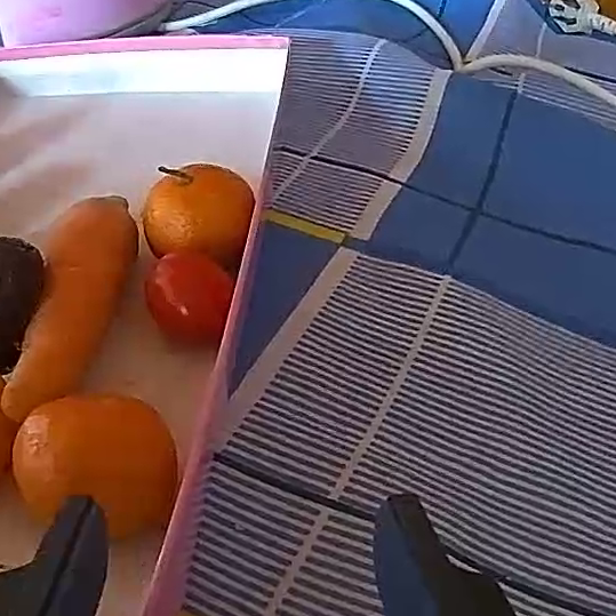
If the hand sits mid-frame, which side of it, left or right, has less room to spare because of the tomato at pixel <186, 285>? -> left
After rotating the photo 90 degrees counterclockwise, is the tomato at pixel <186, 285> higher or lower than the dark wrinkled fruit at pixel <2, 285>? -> higher
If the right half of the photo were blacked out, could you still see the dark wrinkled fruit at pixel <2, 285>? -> yes
